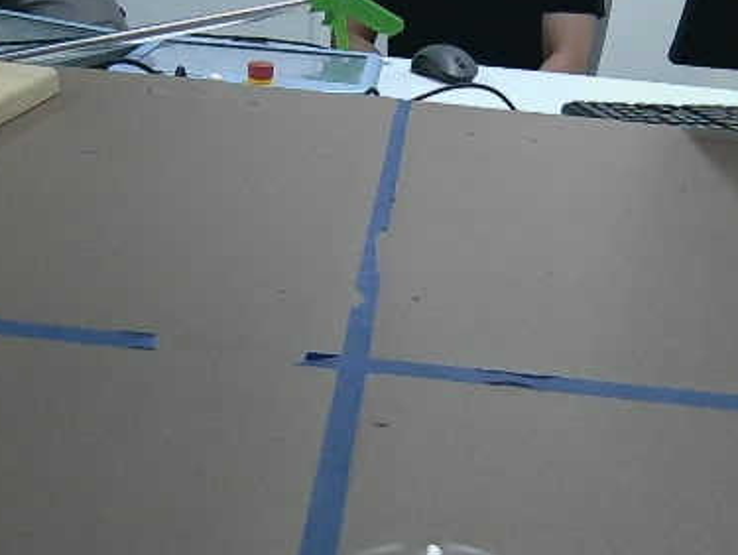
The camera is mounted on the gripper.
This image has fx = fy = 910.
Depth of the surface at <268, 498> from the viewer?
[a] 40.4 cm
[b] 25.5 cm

b

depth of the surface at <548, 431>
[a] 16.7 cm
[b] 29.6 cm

b

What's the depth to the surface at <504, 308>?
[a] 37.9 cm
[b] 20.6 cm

a

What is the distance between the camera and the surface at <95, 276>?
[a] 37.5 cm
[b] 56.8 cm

a

